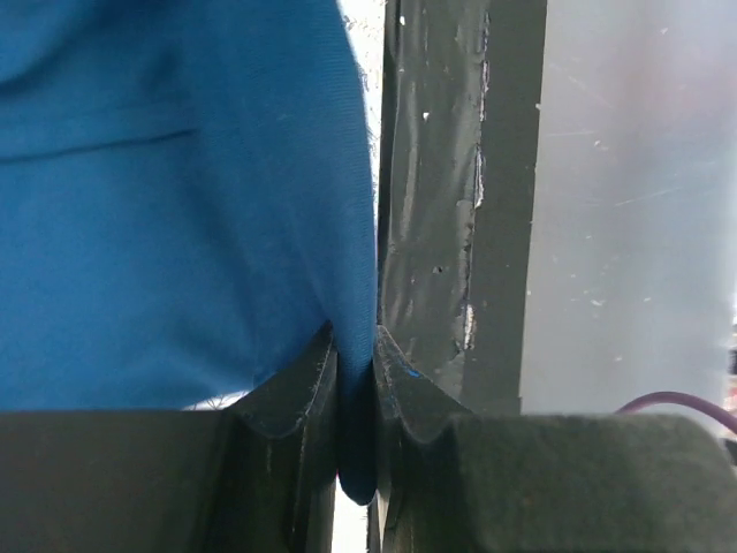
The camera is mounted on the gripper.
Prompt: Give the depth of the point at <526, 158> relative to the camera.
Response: That's 304mm.

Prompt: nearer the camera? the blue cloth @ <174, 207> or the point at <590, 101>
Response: The blue cloth @ <174, 207>, by the look of it.

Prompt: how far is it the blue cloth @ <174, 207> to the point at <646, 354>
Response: Best guess: 433mm.

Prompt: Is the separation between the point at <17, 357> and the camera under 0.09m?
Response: No.

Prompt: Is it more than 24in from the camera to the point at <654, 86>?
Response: No.

